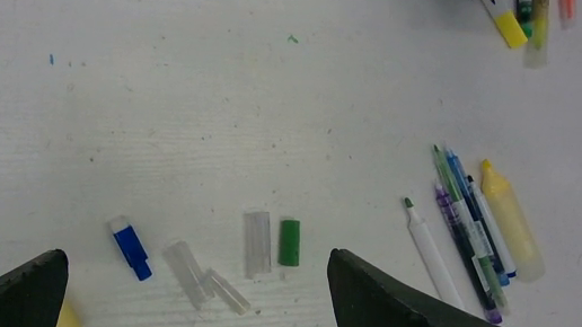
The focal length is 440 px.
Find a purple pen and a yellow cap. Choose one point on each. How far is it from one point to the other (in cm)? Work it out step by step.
Purple pen: at (444, 203), depth ≈ 33.3 cm
Yellow cap: at (508, 24), depth ≈ 35.5 cm
Gap in the image plane ≈ 15.9 cm
Depth gap = 35.5 - 33.3 = 2.2 cm
Total distance = √(gap in the image plane² + depth gap²) = √(15.9² + 2.2²) = 16.1 cm
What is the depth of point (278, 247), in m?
0.296
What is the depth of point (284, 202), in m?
0.299
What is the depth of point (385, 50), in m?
0.327
